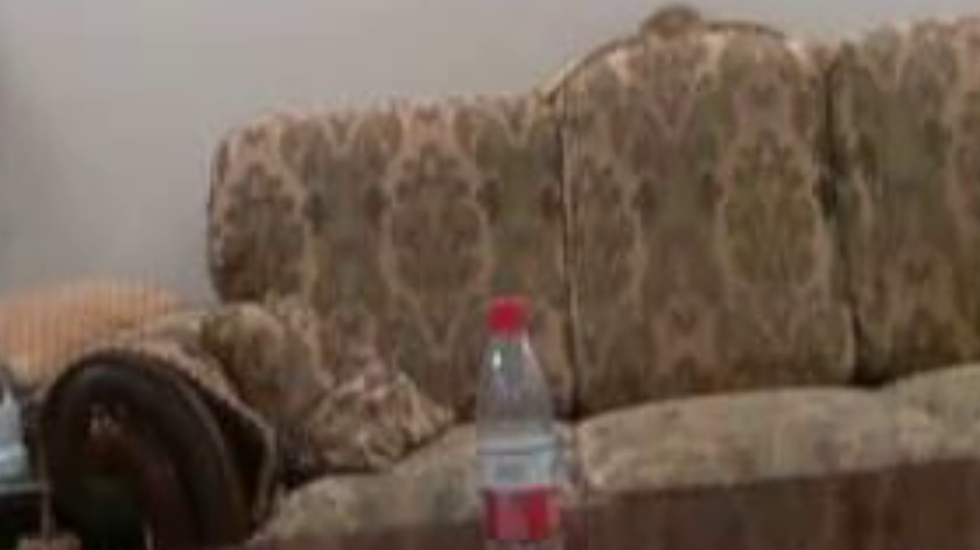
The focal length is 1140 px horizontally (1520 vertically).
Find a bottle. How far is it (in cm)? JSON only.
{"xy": [523, 478], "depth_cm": 90.0}
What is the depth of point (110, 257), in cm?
268.8
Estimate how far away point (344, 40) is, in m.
2.587
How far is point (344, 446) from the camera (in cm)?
184.8
